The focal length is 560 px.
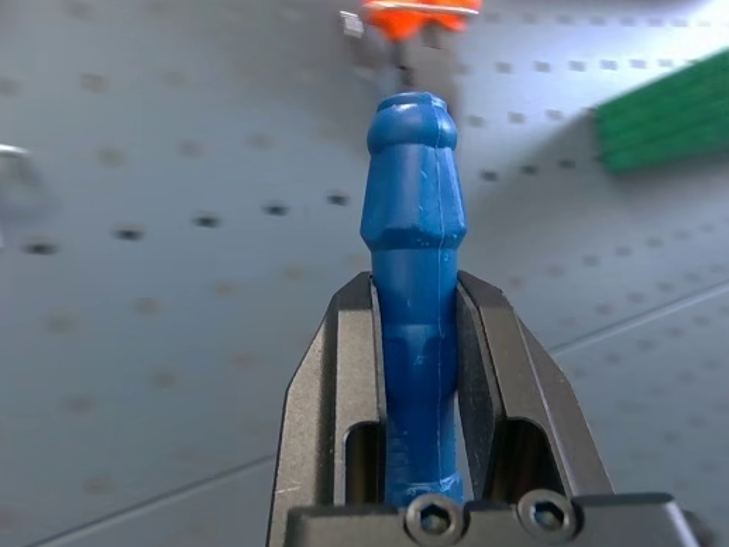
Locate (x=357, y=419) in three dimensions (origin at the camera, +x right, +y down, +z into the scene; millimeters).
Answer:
(-1, 22, 83)

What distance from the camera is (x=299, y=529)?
0.06m

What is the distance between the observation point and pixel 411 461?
4.59 inches

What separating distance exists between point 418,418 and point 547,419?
0.124 feet

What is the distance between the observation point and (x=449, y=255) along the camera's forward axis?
11.9 centimetres

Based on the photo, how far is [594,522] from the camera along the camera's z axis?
0.197 ft

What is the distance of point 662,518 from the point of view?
0.197ft

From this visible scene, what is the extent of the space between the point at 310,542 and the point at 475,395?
0.160 feet

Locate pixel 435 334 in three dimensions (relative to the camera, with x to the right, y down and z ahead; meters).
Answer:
(0.015, 0.013, 0.117)

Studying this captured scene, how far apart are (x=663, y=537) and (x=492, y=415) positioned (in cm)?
3.1

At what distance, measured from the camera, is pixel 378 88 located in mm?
323

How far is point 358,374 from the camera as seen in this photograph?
0.301 feet

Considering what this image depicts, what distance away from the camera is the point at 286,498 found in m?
0.08

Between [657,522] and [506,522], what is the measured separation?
0.02 metres

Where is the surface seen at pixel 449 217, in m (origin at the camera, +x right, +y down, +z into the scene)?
(0.018, -0.012, 0.117)

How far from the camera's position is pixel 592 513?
0.200ft
